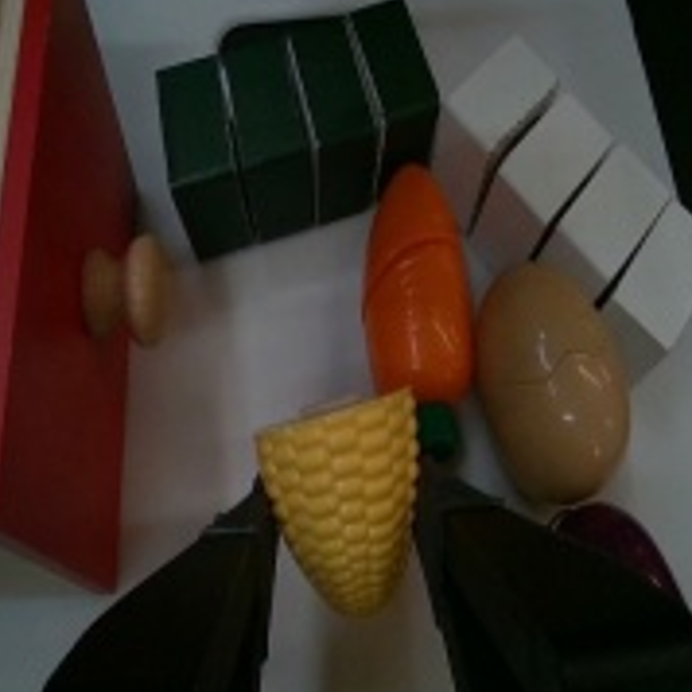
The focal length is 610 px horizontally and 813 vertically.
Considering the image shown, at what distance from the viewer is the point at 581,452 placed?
15.6 cm

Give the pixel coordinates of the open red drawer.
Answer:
(52,254)

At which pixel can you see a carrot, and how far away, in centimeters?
(421, 281), 17.4 centimeters

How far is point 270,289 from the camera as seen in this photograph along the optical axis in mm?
204

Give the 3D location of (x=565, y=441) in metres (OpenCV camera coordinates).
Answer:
(0.056, 0.018, 0.156)

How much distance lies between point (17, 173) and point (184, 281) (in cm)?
8.5

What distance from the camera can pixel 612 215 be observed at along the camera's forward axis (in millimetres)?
175

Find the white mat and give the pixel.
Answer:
(262, 682)

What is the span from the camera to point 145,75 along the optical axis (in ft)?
0.756

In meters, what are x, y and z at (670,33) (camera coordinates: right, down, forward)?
(0.128, -0.093, 0.249)

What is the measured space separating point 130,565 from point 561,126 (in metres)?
0.161

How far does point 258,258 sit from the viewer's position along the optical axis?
0.208m

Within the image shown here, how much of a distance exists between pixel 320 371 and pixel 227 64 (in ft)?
0.248

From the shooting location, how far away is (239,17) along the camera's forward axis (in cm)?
24.0

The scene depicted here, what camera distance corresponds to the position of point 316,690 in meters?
0.165

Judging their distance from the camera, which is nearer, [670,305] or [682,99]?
[670,305]

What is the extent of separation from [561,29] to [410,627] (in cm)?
18.2

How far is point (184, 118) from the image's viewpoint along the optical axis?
0.591 ft

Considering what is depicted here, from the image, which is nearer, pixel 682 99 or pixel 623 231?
pixel 623 231
